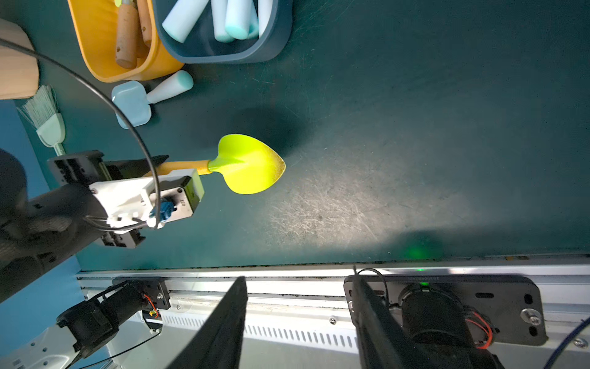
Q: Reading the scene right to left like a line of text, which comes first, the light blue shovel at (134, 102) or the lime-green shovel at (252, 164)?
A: the lime-green shovel
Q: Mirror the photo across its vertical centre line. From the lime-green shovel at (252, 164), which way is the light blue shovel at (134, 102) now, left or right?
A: right
